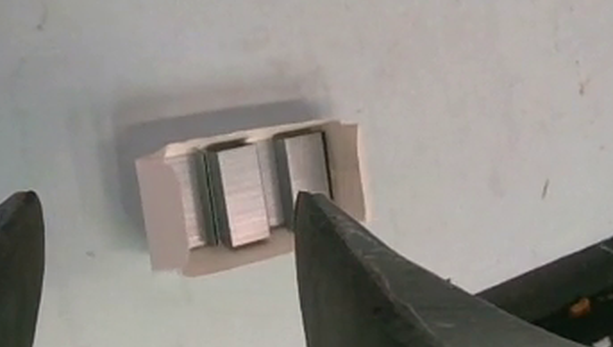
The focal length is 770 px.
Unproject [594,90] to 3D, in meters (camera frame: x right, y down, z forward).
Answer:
(0.099, -0.030, 0.290)

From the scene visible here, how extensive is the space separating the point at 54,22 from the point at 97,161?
38 mm

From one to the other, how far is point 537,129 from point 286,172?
0.100 metres

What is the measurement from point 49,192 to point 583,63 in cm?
19.3

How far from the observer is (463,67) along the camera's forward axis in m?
0.257

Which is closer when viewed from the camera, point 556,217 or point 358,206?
point 358,206

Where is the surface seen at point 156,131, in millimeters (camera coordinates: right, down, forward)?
(-41, -11, 203)

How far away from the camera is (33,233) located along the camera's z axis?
0.133 m

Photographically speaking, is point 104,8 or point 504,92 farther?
point 504,92

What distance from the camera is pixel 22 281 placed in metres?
0.124

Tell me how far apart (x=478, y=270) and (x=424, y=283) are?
0.554 ft

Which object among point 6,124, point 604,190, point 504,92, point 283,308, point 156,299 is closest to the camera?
point 6,124

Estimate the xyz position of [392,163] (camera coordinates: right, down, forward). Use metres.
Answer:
(0.025, -0.003, 0.245)

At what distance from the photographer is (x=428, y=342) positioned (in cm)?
8.3

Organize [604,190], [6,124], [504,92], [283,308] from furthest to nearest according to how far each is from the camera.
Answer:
[604,190]
[504,92]
[283,308]
[6,124]

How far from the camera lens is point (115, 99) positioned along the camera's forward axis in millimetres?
196

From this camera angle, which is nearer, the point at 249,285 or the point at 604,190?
the point at 249,285

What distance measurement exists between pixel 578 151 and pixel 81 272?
0.181m

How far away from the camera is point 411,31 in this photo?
24.5cm

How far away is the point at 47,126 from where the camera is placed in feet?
0.612

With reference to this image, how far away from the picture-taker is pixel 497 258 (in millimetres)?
271

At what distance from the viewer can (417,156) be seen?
250 mm
